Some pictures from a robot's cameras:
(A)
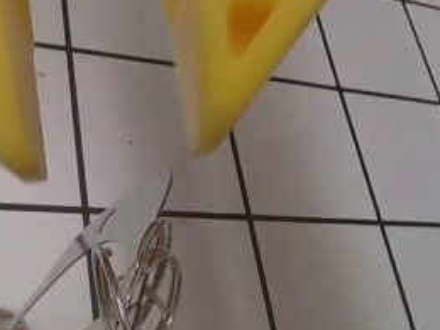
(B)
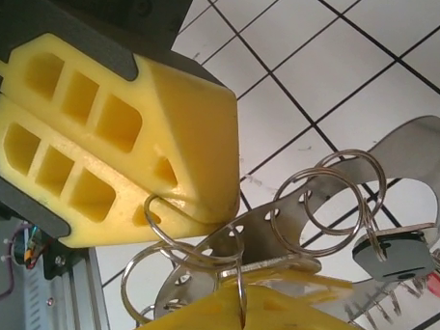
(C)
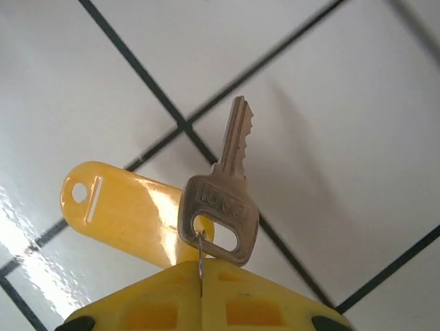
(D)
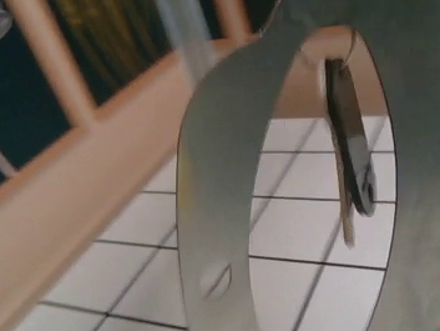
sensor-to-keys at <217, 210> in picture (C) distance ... 94 mm
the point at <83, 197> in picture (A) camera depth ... 338 mm
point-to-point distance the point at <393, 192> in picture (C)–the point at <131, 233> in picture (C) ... 110 mm
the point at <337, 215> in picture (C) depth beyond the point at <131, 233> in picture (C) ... 52 mm
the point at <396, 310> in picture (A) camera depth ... 415 mm
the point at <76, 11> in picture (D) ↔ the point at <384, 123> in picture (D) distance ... 429 mm
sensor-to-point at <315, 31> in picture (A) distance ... 499 mm
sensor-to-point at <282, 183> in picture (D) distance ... 610 mm
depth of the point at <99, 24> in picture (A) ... 395 mm
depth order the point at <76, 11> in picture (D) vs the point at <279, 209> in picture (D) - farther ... the point at <76, 11> in picture (D)
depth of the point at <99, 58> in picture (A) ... 383 mm
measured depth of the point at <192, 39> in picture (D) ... 833 mm
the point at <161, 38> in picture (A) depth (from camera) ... 416 mm
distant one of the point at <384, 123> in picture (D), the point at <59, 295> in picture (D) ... the point at <384, 123> in picture (D)
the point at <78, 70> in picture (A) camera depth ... 372 mm
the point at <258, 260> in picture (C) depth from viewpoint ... 148 mm
